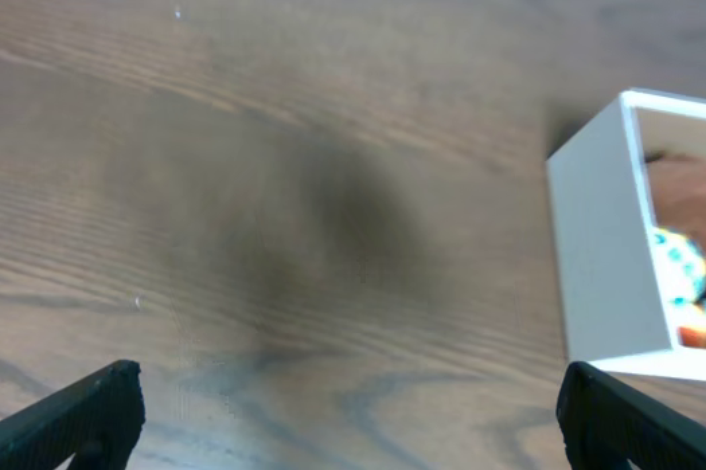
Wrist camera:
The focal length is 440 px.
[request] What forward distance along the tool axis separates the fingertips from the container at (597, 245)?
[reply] 206 mm
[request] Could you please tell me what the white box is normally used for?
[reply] It is normally used for holding or storing things.
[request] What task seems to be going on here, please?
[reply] Possibly moving items into or out of a box
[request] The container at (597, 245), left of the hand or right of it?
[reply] right
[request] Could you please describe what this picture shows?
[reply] A wrist camera looks down at a wooden surface, with two dark gripper fingers at the bottom corners and a white open box holding some colorful items at the right edge.
